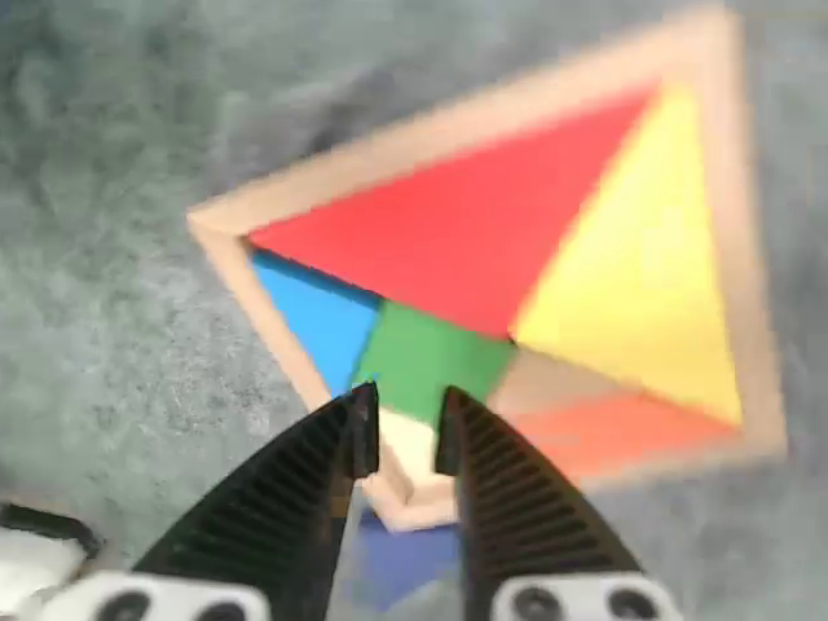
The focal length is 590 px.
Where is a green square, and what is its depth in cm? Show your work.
Pixel: (419, 361)
Edge pixels: (367, 348), (491, 390)
Apparent span = sqrt((491 - 367)^2 + (390 - 348)^2) = 131 px
Real span: about 3.6 cm
Depth = focal length * real span / apparent span = 590 * 3.6 / 131 = 16.2 cm
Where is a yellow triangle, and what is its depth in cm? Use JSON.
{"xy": [641, 277], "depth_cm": 14.3}
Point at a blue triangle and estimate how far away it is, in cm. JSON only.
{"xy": [316, 322], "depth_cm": 15.9}
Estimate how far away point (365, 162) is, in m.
0.13
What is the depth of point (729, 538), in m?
0.20
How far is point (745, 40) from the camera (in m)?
0.12
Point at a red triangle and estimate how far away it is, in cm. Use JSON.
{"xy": [453, 238], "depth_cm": 14.0}
